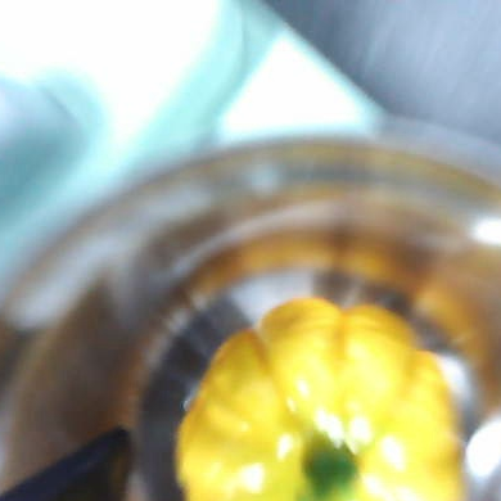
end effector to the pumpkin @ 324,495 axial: 0.012 m
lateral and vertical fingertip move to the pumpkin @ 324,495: 0.001 m to the left; 0.023 m down
